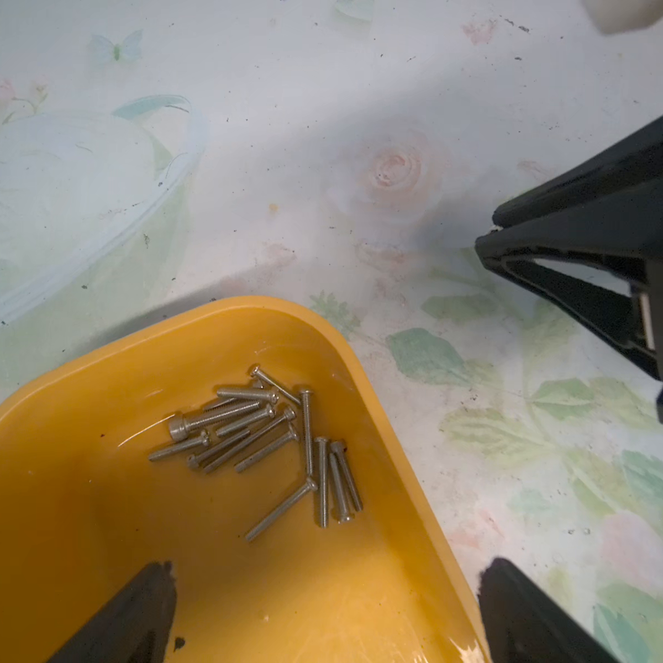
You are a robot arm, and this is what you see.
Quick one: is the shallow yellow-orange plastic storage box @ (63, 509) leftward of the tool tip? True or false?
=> True.
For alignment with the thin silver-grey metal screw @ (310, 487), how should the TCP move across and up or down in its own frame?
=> Left 0.008 m and down 0.057 m.
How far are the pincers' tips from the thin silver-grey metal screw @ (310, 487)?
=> 0.100 m.
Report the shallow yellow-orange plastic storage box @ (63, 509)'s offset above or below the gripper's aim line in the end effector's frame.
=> Down 0.056 m.
